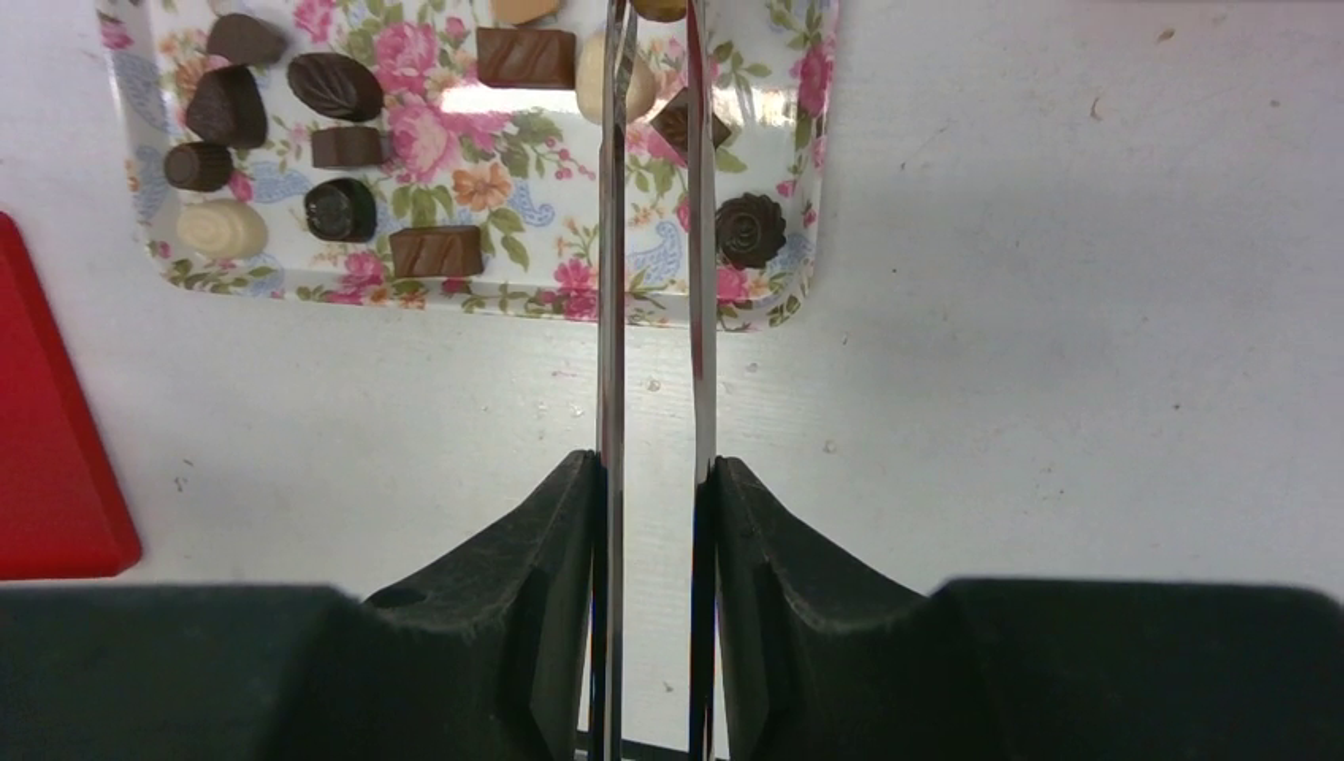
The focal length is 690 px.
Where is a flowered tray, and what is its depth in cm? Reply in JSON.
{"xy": [428, 159], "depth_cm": 28.3}
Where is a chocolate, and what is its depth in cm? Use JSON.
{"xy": [435, 252], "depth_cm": 27.9}
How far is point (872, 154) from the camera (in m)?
0.255
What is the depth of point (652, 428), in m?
0.303
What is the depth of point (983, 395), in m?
0.272
